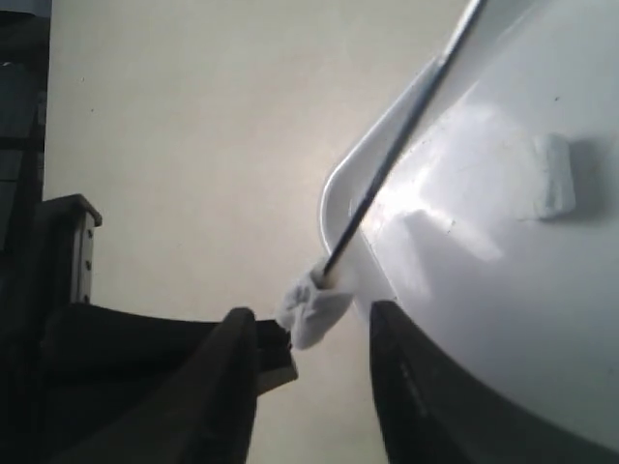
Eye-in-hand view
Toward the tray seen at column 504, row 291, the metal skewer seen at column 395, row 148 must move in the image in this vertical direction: down.
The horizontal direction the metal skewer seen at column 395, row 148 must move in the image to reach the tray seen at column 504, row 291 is right.
